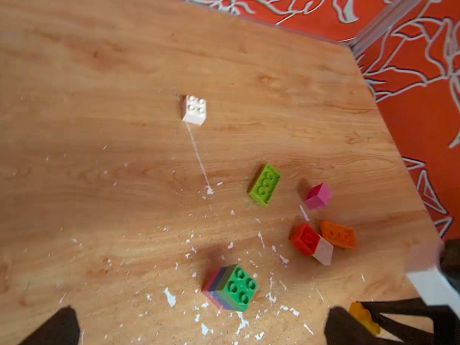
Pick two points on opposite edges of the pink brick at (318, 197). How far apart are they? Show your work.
Physical span ≈ 4.1 cm
Edge pixels: (309, 207), (328, 188)
Apparent span = sqrt((328 - 309)^2 + (207 - 188)^2) = 27 px
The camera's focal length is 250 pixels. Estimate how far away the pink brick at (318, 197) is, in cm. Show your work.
Distance = focal length * physical span / apparent span = 250 * 4.1 / 27 = 38.0 cm
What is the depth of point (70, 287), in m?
0.254
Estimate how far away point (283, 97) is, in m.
0.509
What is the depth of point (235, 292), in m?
0.258
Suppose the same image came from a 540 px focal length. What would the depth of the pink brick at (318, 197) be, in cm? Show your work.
Distance = focal length * physical span / apparent span = 540 * 4.1 / 27 = 82.0 cm
